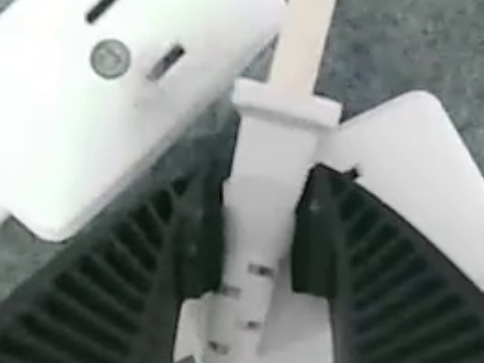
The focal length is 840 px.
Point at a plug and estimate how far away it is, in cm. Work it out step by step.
Pixel: (140, 25)
Opposite edges: (10, 6), (159, 155)
Apparent size = sqrt((159 - 10)^2 + (155 - 6)^2) = 211 px
True size: about 3.0 cm
Depth = focal length * true size / apparent size = 840 * 3.0 / 211 = 11.9 cm
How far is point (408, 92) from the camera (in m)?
0.146
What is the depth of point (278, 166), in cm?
12.1
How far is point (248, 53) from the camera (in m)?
0.123
